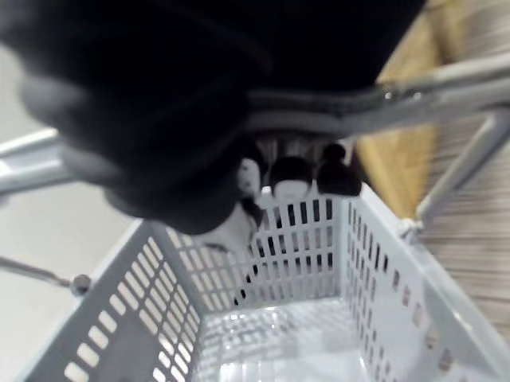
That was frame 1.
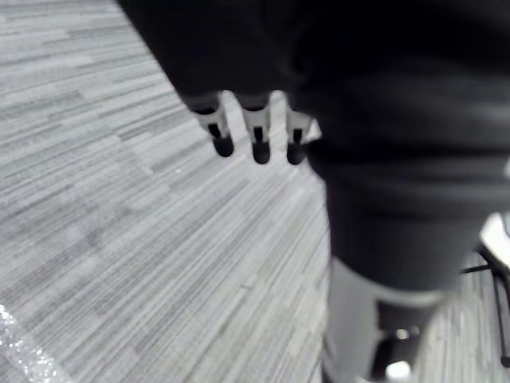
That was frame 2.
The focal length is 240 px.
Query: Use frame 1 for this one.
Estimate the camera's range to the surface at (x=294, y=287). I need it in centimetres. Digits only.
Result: 34.0
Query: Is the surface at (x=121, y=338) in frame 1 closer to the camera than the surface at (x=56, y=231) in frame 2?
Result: yes
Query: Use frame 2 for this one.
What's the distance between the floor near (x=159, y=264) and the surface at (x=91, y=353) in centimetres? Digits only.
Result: 16.5
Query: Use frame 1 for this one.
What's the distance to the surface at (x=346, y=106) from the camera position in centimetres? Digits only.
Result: 6.2
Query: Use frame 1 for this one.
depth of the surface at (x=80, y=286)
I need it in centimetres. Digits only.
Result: 19.8
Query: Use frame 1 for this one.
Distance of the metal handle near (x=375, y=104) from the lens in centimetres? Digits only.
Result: 6.1
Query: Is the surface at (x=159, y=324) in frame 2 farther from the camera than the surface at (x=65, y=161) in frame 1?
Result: yes
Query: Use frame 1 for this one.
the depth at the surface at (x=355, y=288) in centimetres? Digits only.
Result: 27.4
